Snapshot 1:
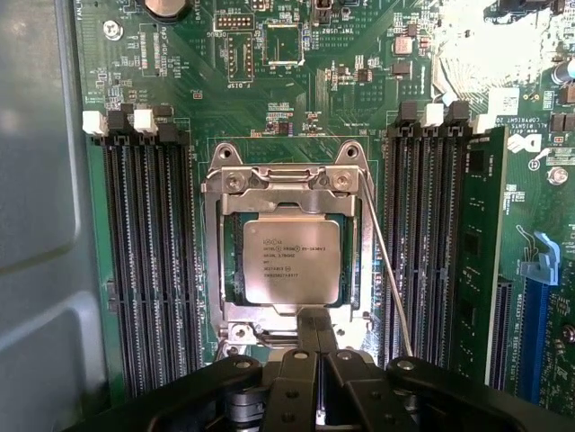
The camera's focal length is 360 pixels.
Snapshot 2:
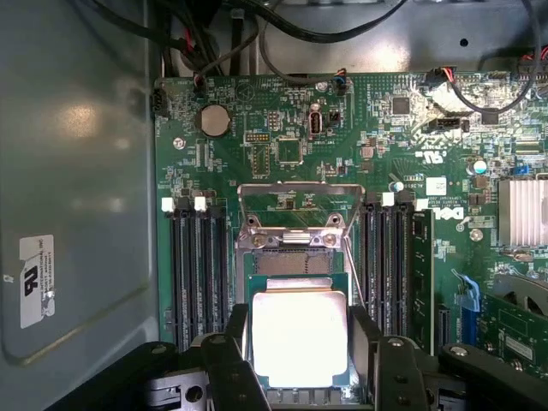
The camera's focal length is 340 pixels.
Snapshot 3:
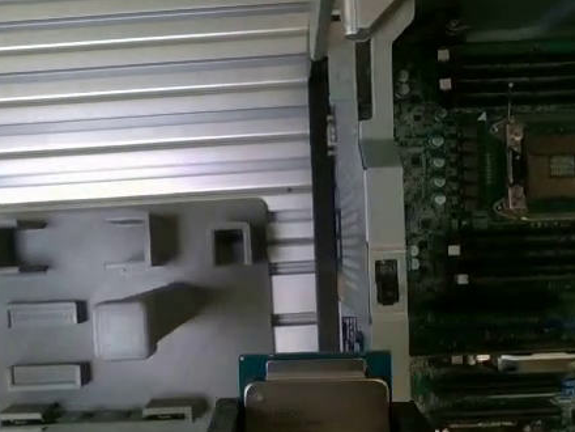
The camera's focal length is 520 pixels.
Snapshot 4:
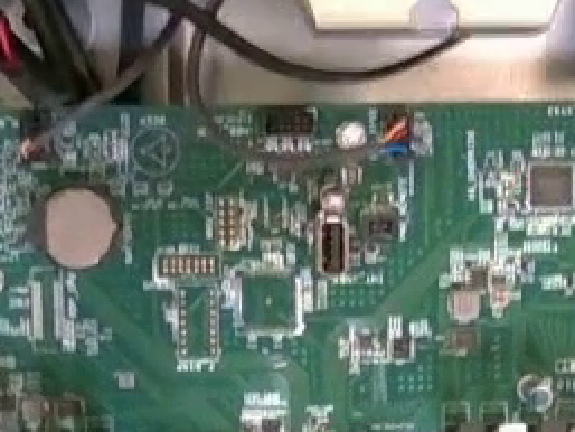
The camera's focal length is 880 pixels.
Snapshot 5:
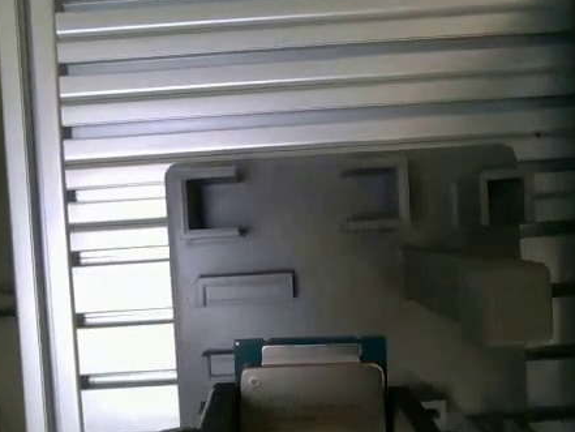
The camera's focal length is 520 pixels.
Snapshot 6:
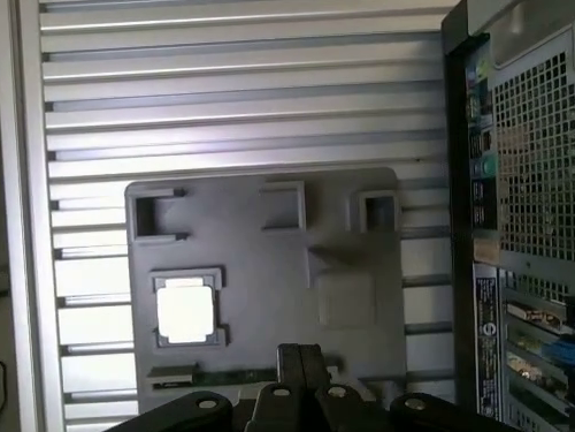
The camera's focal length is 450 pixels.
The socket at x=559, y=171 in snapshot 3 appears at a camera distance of 376 millimeters.
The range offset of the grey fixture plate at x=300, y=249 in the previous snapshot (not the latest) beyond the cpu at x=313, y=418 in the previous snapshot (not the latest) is 180 millimeters.
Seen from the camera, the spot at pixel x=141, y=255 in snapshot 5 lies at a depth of 320 millimeters.
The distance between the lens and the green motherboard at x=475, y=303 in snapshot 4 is 230 millimeters.
